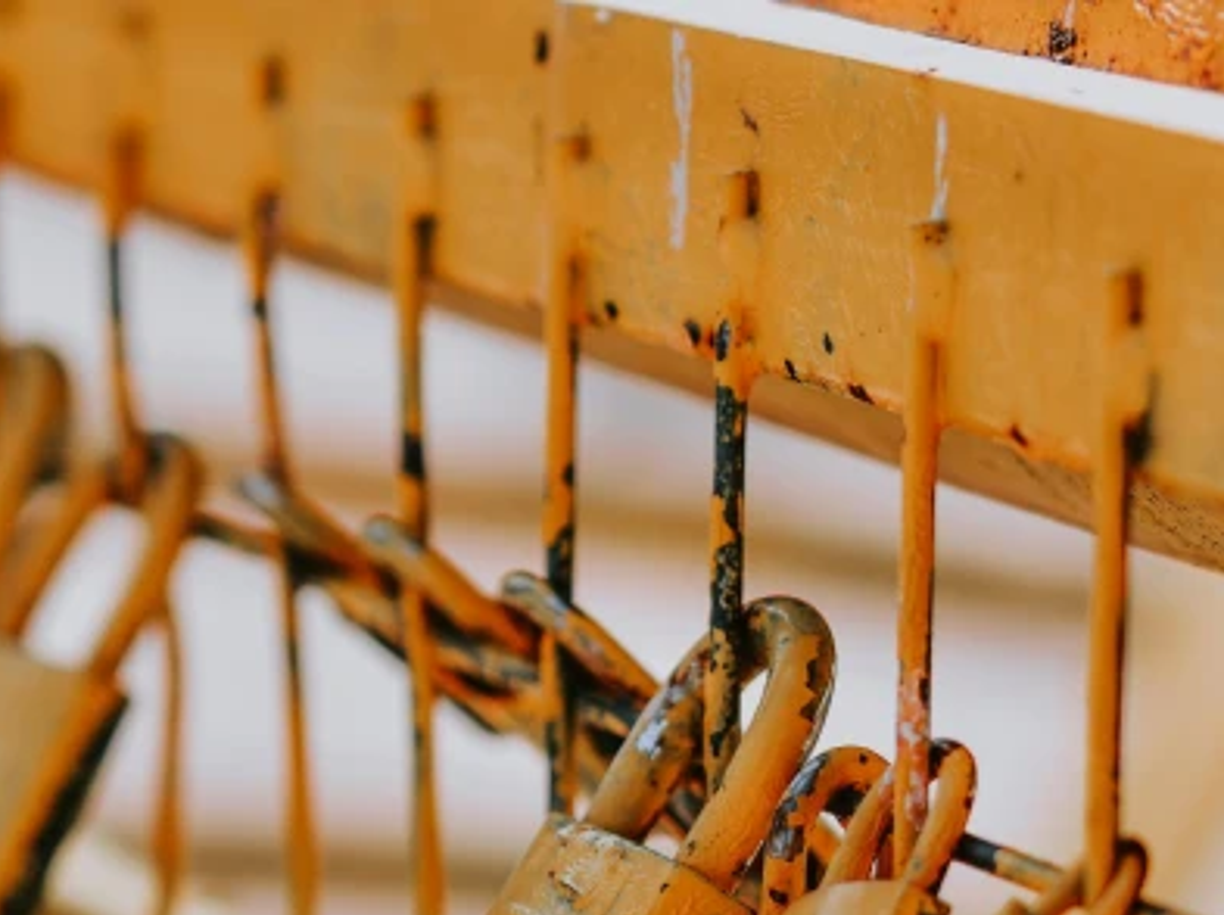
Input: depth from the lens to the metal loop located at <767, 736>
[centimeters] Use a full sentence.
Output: The distance between the lens and the metal loop located at <767, 736> is 47.4 cm.
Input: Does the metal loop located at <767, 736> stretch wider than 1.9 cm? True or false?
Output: True.
